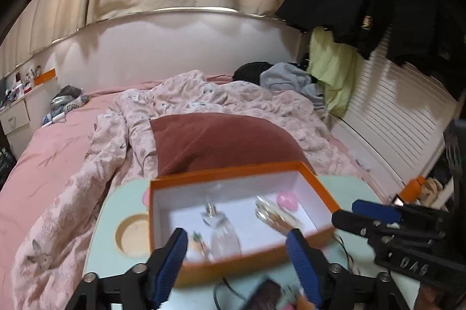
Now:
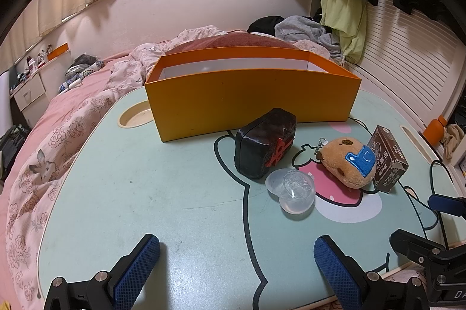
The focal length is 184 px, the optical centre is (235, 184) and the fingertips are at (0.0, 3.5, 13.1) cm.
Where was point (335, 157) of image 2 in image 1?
out of view
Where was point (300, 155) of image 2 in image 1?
[281, 299]
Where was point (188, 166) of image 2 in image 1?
out of view
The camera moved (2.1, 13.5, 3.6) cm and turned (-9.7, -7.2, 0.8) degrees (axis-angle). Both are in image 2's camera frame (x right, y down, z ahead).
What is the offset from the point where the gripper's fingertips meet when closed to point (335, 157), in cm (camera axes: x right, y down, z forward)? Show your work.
Match in image 1: out of view, so can't triangulate
Depth by eye: about 13.3 cm
Right of the camera: about 8.1 cm
Down from the camera: about -2.2 cm
Offset = (right, down, depth) - fingertips = (8.1, -2.2, 13.3) - (0.0, 3.5, 13.1) = (8.1, -5.7, 0.2) cm
Is that point where the fingertips would close? no
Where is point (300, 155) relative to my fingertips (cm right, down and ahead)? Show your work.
Match in image 1: (281, 299)
Lens distortion: too large to triangulate
Depth by eye: about 16.5 cm
Right of the camera: about 6.1 cm
Down from the camera: about -2.7 cm
Offset = (right, down, depth) - fingertips = (6.1, -2.7, 16.5) - (0.0, 3.5, 13.1) = (6.1, -6.2, 3.4) cm
Is that point where the fingertips would close? no
